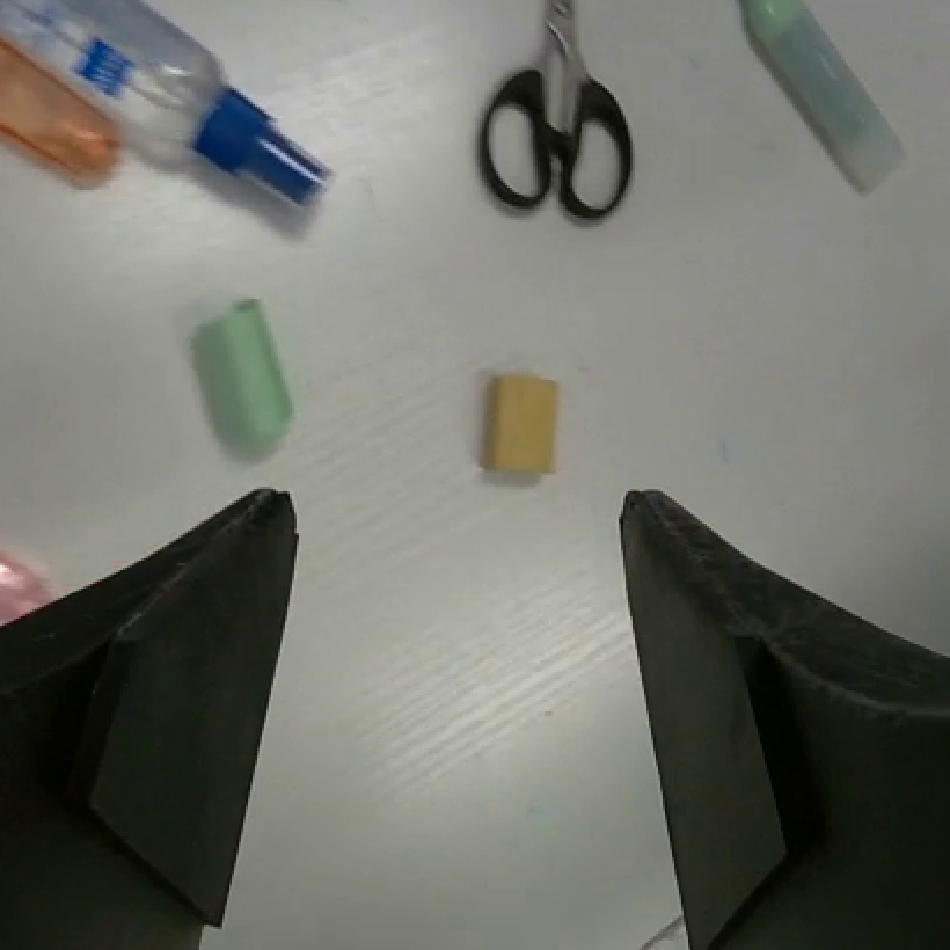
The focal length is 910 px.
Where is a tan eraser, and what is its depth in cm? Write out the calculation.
Pixel: (522, 425)
Opposite edges: (519, 471), (525, 376)
Size in the image = √((525 − 519)² + (471 − 376)²) = 95 px
Actual size ≈ 3.2 cm
Depth = focal length × actual size ÷ size in the image = 910 × 3.2 ÷ 95 = 30.7 cm
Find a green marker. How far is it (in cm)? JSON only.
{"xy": [814, 47], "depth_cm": 35.9}
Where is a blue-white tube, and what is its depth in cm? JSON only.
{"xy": [91, 47], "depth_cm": 25.9}
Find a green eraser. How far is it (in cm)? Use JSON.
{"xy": [242, 376], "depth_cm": 27.5}
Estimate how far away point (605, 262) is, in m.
0.336
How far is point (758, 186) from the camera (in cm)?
35.9
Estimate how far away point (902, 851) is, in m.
0.055
